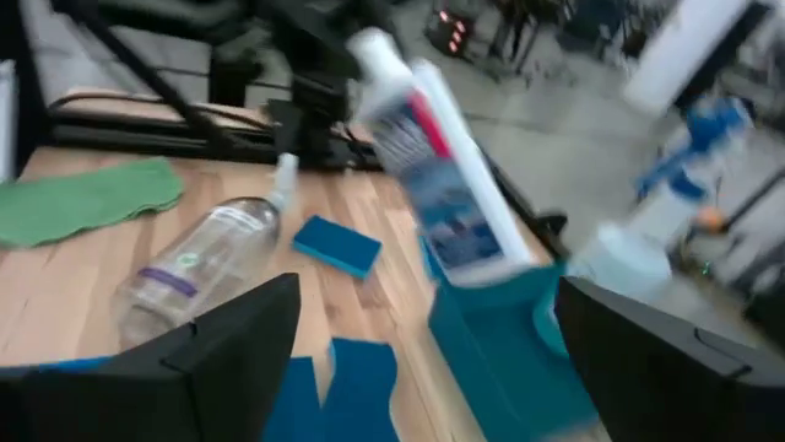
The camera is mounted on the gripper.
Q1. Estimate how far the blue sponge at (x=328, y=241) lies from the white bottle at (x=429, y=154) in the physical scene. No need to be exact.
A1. ~30 centimetres

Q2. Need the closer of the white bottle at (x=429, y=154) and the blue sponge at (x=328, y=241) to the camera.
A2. the white bottle

